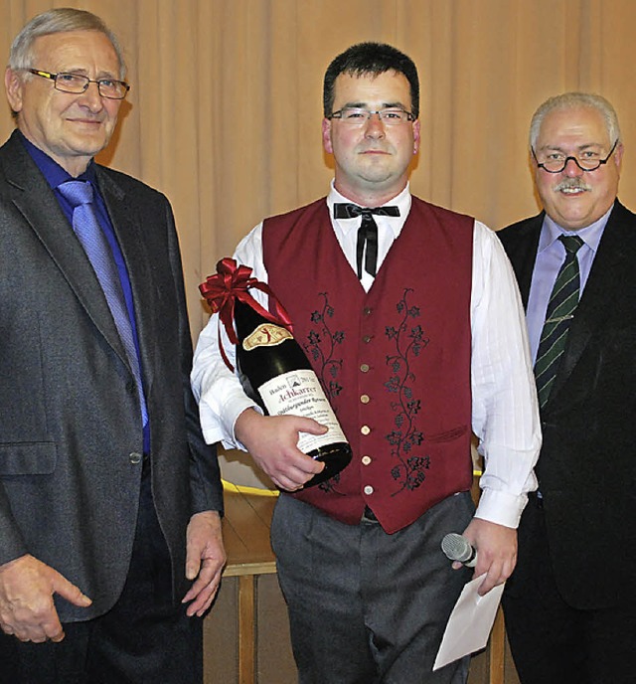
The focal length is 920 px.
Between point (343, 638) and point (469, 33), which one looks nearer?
point (343, 638)

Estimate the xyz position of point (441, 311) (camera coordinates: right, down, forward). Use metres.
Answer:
(0.20, -0.05, 1.49)

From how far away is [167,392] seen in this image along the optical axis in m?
1.50

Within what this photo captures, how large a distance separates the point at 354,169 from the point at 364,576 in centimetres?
65

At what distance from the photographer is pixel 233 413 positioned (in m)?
1.44

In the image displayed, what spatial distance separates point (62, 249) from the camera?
138 cm

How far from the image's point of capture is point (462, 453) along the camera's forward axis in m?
1.50

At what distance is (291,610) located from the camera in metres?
1.55

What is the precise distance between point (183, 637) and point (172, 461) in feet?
1.02

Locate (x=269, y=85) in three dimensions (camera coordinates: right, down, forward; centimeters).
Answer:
(-14, -75, 270)

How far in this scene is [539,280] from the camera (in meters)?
1.77

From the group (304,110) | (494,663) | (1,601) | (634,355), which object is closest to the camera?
(1,601)

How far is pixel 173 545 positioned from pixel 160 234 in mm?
524

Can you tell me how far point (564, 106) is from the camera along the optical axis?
69.2 inches

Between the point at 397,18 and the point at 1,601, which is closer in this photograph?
the point at 1,601

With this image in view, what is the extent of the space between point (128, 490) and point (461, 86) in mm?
1936

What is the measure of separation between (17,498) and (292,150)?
164 centimetres

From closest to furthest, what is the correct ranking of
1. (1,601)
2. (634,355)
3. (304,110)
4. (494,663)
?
(1,601), (634,355), (494,663), (304,110)

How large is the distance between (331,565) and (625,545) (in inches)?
21.9

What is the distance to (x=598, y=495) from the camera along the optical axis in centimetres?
164

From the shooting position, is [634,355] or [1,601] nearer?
[1,601]

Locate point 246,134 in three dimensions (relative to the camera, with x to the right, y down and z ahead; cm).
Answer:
(-21, -60, 269)

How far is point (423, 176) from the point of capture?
113 inches
